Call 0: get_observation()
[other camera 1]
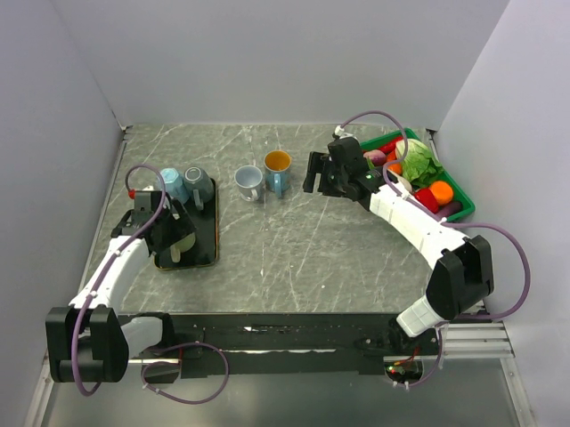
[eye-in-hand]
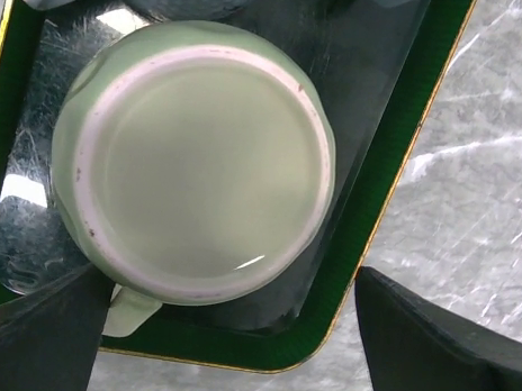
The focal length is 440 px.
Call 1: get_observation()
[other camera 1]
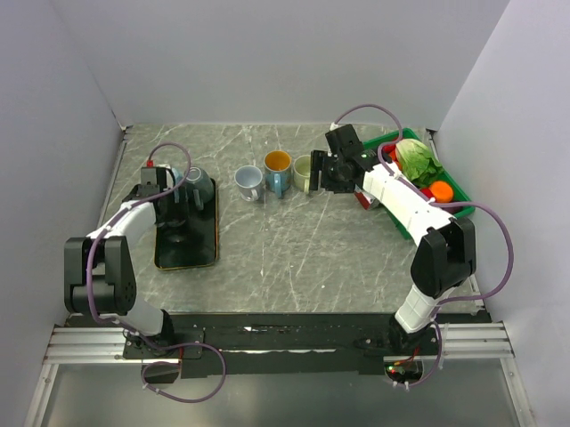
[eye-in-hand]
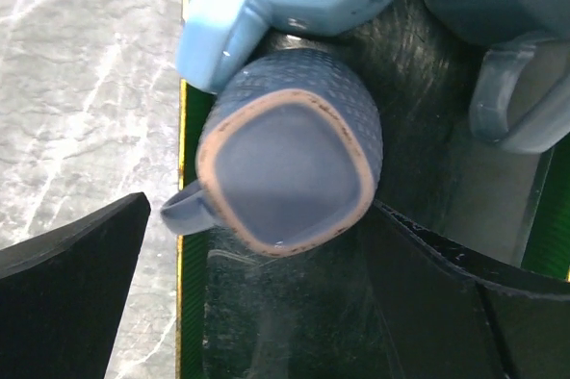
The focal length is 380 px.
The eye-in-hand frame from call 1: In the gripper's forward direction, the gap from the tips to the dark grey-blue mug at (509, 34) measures 0.03 meters.
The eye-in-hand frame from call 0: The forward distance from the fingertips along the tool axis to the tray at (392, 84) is 0.12 meters.
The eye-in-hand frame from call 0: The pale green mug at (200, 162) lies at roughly 0.10 meters from the camera.
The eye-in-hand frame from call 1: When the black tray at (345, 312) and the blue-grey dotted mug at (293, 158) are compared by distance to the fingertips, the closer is the blue-grey dotted mug.
